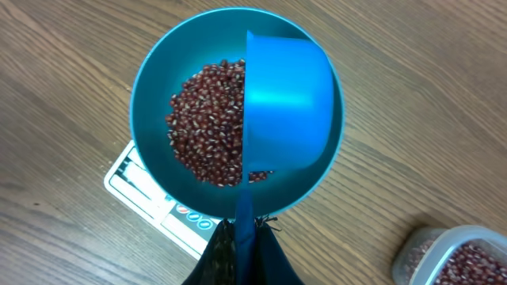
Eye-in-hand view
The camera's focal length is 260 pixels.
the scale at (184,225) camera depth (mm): 279
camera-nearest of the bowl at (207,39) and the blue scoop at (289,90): blue scoop
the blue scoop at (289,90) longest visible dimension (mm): 73
